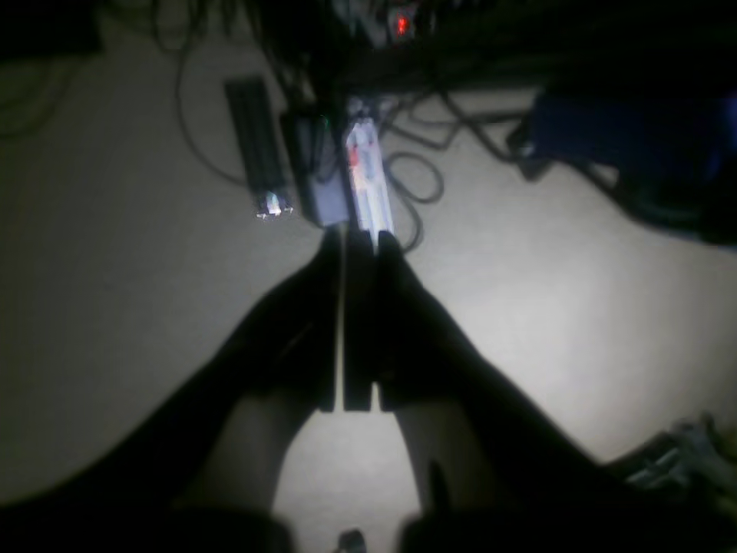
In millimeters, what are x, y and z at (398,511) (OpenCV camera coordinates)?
(87, 677, 1195)

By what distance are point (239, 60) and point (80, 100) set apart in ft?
0.817

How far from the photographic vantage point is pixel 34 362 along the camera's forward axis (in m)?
0.723

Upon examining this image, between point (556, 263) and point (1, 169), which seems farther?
point (556, 263)

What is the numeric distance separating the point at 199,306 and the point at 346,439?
0.501m

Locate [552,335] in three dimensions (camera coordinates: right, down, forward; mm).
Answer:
(490, 157, 1123)

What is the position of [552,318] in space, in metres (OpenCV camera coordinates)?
(0.481, 0.110, 1.102)

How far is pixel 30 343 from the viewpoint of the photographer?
2.331 feet

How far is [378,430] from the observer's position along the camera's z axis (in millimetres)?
1053

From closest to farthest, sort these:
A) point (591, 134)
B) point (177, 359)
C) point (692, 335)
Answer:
point (591, 134) → point (177, 359) → point (692, 335)

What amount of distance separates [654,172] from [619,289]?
42.69 inches

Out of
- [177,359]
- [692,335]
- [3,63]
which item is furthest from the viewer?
[692,335]

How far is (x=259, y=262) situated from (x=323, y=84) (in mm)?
341

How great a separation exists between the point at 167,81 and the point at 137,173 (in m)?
0.157

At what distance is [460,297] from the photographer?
3.236 feet

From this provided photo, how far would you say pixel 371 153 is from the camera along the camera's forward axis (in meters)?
0.751

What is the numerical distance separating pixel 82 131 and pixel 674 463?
1.944 m

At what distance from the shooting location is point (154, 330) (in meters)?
0.777

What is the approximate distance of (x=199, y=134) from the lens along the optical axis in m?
0.692

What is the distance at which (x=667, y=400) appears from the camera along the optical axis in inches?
55.40

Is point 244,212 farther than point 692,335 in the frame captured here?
No

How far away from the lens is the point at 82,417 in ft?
2.582

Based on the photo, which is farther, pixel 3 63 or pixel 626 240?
pixel 626 240
